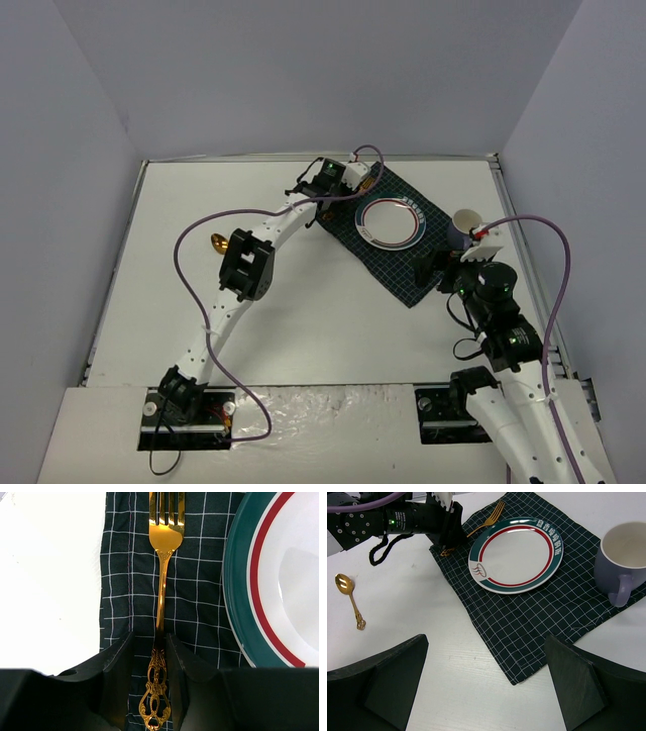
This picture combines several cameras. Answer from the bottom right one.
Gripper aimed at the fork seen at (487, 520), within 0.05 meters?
No.
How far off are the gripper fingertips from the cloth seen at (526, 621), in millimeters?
230 millimeters.
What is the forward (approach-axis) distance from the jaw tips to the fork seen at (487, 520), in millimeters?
414 millimeters.
